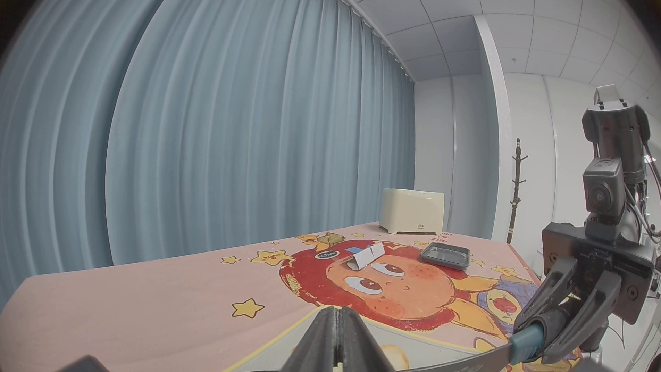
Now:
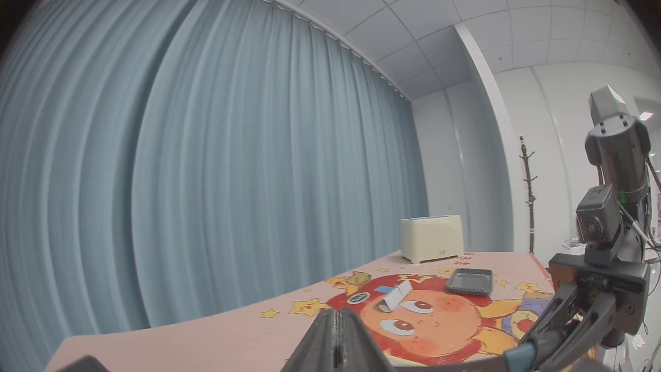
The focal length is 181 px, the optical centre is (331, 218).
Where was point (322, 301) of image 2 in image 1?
[288, 253]
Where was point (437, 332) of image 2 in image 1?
[406, 296]
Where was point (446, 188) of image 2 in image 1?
[435, 174]
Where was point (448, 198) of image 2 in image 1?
[434, 185]
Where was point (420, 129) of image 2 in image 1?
[419, 111]
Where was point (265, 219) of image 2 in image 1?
[245, 173]
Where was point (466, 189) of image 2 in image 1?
[453, 179]
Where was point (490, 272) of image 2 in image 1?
[467, 251]
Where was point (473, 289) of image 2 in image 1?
[448, 261]
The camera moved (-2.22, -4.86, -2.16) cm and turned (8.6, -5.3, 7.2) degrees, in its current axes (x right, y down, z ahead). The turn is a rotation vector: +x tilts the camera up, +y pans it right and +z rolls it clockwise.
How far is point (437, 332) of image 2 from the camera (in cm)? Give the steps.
Same point in image 1: (406, 296)
Lens distortion: too large to triangulate
Depth ≈ 22.1 cm
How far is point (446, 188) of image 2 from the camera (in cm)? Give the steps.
Same point in image 1: (435, 174)
Lens distortion: too large to triangulate
Depth ≈ 244.0 cm
